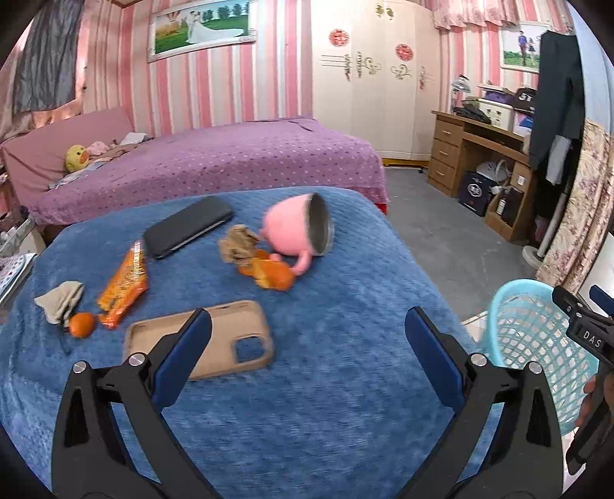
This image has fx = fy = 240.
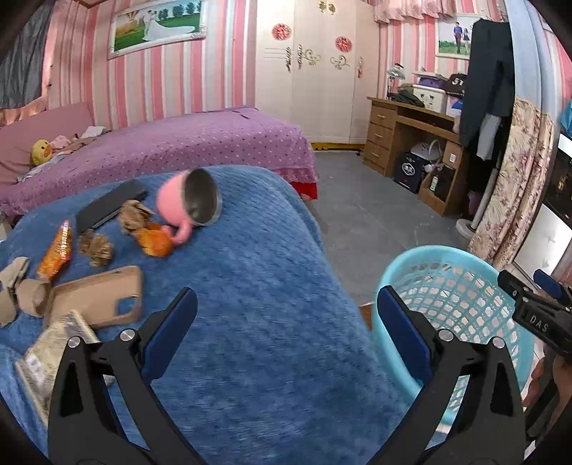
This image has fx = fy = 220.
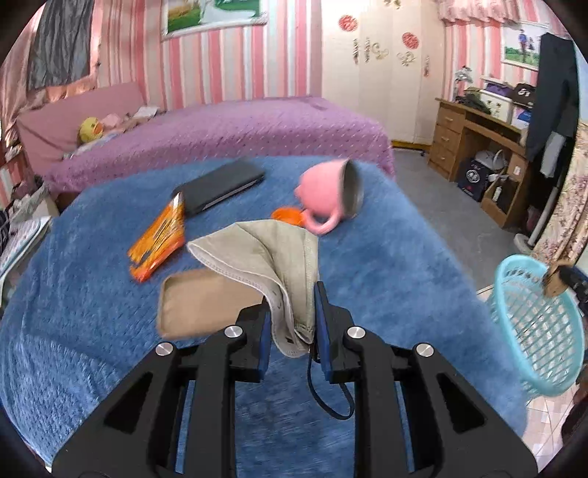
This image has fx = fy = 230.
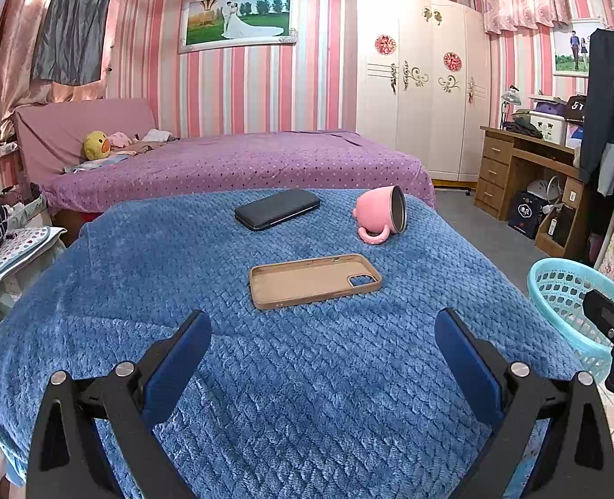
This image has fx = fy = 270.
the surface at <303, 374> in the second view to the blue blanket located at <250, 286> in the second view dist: 99 millimeters
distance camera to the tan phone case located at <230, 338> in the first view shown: 204 millimeters
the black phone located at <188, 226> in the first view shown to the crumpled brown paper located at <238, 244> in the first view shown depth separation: 84 millimeters
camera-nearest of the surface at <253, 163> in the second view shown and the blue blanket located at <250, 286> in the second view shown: The blue blanket located at <250, 286> in the second view shown
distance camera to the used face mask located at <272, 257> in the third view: 127 millimeters
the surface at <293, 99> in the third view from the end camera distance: 2152 millimeters
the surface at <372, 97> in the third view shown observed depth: 2022 millimeters
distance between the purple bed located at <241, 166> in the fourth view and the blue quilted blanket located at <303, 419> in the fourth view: 1069 millimeters
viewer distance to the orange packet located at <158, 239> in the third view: 243 millimeters
